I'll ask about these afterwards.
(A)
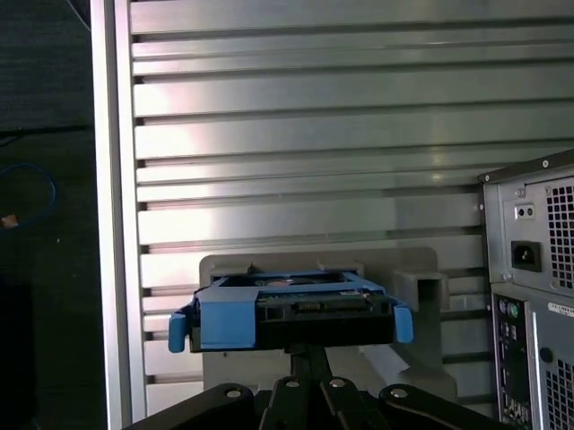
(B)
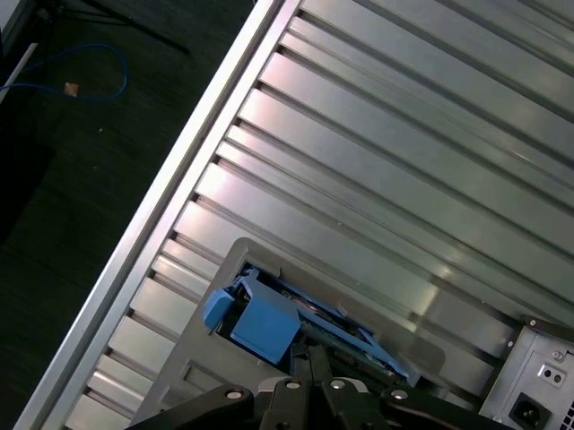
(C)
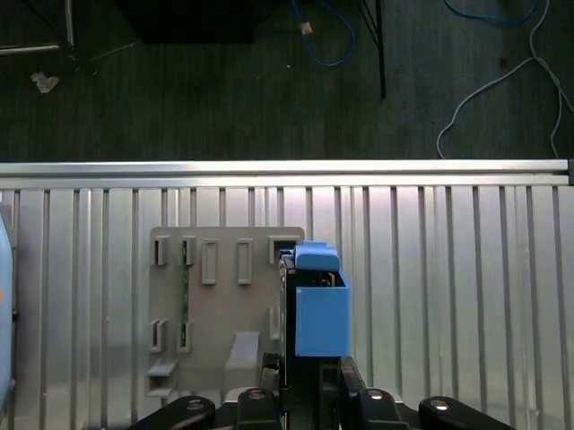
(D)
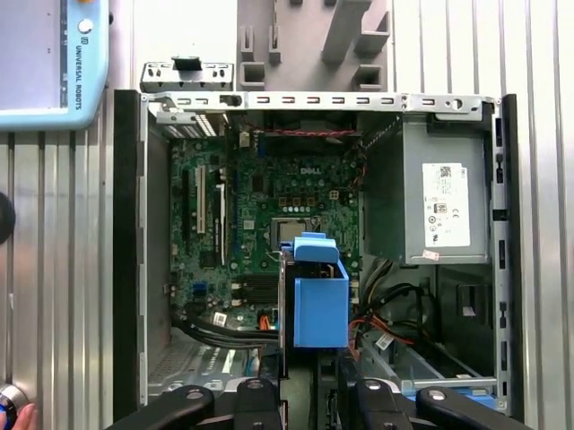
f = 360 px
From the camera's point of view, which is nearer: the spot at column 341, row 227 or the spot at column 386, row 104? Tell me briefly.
That's the spot at column 386, row 104.

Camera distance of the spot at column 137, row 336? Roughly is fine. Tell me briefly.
That's 301 mm.

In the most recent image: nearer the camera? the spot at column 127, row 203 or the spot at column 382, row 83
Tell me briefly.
The spot at column 127, row 203, it seems.

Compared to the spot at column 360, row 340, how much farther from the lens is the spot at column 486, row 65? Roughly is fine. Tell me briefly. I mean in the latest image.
The spot at column 486, row 65 sits 65 mm further back.

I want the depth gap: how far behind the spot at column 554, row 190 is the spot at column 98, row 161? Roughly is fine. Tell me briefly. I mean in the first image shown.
My estimate is 65 mm.

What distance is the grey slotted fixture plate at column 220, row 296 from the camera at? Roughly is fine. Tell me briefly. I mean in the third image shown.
Close to 471 mm.

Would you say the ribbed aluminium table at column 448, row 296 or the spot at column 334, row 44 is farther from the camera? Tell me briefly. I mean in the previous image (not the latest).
The spot at column 334, row 44 is the farther one.

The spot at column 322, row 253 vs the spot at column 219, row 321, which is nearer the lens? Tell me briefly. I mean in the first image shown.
The spot at column 219, row 321 is closer.

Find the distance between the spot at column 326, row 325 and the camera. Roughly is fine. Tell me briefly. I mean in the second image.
Roughly 202 mm.

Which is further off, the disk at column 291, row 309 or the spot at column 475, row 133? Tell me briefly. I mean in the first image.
The spot at column 475, row 133.

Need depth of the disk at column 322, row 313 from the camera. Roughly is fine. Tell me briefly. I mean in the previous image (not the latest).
I'd say 123 mm.

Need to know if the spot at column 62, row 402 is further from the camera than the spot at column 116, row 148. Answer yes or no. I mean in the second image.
No.

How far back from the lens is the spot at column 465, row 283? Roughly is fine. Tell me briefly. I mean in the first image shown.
Its depth is about 331 mm.

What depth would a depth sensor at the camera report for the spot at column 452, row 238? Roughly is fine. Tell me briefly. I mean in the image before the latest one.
It's 497 mm away.

